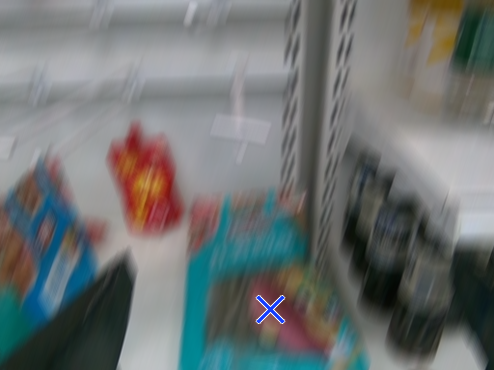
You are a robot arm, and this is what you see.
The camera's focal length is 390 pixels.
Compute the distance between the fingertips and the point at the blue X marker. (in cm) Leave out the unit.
36.7
